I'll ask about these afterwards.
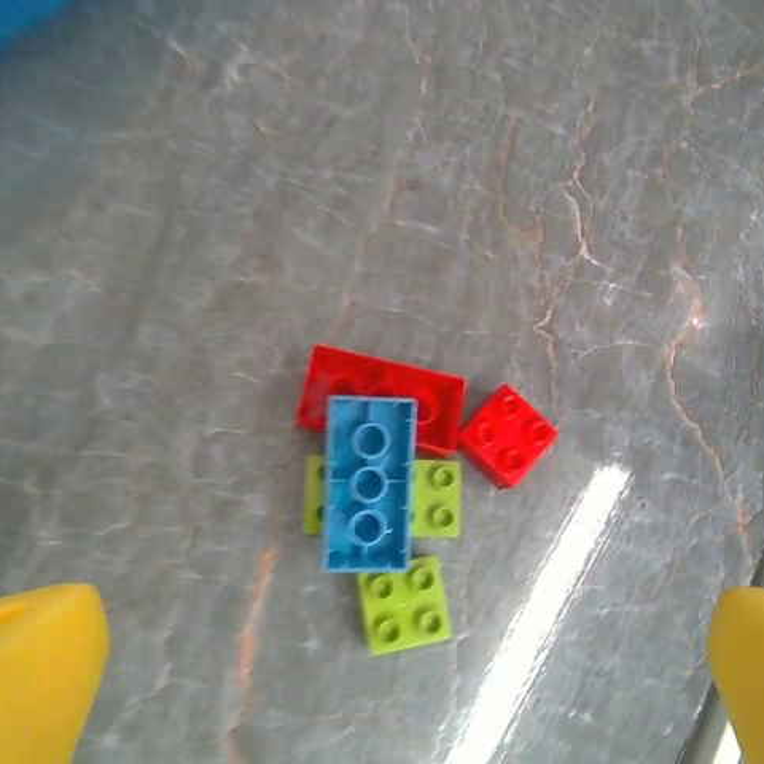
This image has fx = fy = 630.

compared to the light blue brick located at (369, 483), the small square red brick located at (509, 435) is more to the right in this shot.
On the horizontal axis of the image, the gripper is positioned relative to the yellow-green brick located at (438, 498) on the left.
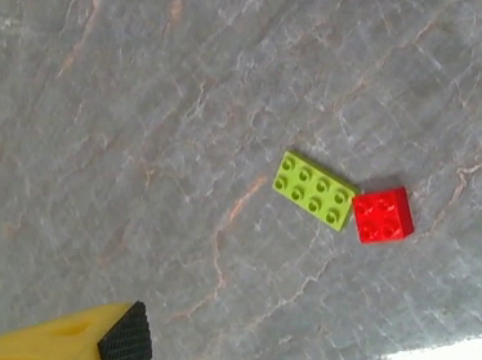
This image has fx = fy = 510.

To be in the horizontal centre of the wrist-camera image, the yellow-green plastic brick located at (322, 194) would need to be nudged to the left.
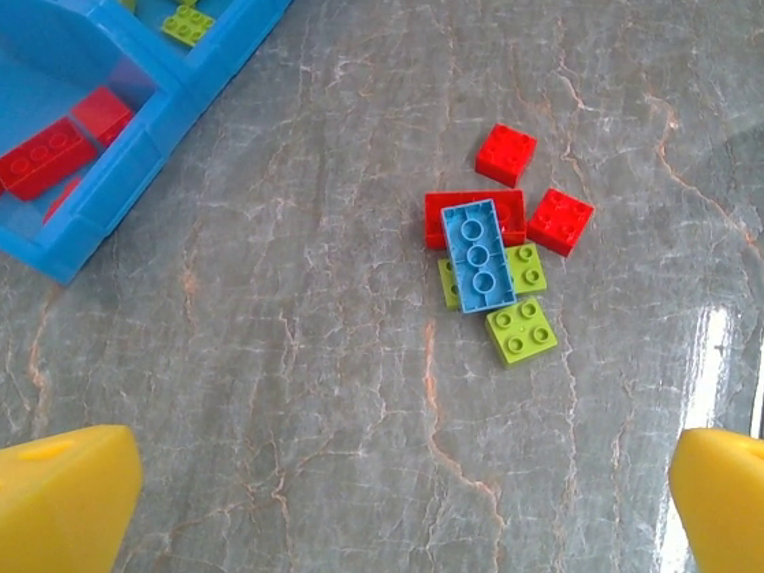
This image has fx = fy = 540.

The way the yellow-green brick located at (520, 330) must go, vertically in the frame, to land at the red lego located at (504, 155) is up.
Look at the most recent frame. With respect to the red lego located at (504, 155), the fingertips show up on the left side of the frame.
